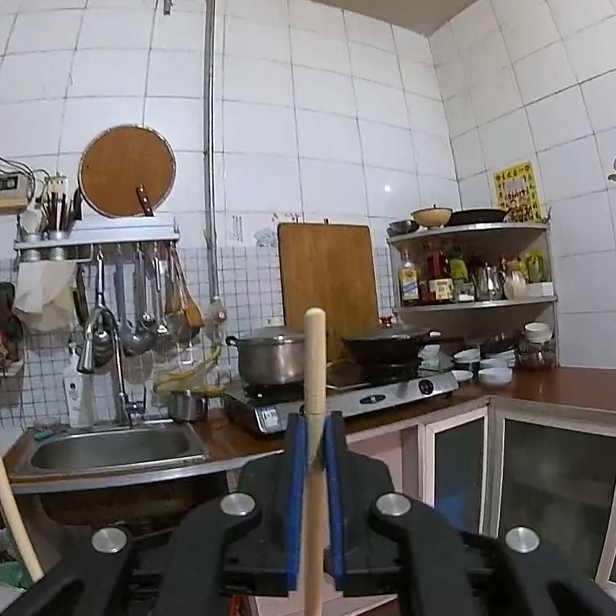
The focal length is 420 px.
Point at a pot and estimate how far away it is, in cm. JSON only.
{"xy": [271, 354], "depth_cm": 121.6}
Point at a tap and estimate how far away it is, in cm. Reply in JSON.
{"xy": [124, 415], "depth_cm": 128.7}
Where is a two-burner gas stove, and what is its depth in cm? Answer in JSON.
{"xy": [357, 391], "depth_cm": 121.1}
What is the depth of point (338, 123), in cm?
180.9
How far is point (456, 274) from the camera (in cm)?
178.2
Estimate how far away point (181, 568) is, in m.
0.061
